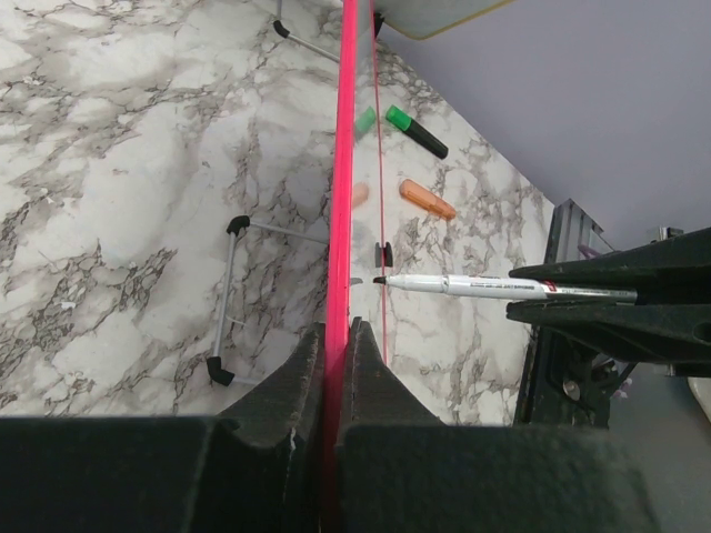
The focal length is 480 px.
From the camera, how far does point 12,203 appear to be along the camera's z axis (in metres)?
0.343

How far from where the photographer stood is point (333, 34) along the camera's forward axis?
2.295 ft

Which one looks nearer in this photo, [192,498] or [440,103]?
[192,498]

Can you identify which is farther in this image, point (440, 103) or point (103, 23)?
point (440, 103)

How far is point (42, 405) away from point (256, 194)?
0.833ft

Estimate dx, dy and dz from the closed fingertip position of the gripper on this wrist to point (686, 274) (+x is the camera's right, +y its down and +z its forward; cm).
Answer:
(15.1, -1.7, 5.9)

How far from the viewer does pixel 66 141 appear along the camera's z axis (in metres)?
0.388

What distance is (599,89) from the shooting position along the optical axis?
72.9 cm

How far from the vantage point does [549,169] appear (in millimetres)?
835

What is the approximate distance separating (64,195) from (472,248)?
46.2 centimetres

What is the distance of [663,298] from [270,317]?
29.1 centimetres

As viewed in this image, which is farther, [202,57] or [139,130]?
[202,57]

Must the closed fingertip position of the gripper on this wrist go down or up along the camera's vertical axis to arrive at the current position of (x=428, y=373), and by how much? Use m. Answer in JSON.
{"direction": "down", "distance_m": 0.088}

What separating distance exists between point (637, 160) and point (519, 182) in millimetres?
189

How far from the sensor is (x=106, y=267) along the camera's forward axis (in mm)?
358

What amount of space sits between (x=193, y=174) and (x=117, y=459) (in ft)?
1.445

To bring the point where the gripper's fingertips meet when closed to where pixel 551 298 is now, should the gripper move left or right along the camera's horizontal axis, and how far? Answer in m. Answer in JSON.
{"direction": "right", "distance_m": 0.098}

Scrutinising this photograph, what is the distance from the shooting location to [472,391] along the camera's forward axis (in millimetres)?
507

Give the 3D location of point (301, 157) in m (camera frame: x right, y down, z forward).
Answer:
(-0.059, -0.121, 0.534)

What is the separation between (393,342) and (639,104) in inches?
22.15

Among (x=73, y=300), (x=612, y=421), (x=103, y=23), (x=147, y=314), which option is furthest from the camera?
(x=612, y=421)

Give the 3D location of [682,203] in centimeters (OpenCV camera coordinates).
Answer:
(54.4, -10.4, 78.5)

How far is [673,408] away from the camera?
0.708m

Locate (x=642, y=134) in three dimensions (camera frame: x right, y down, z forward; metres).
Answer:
(0.451, -0.207, 0.745)

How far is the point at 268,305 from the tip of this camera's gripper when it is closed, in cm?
28.0

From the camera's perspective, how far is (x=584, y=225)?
0.842 metres

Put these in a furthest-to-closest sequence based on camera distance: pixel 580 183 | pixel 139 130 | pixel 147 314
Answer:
pixel 580 183 → pixel 139 130 → pixel 147 314
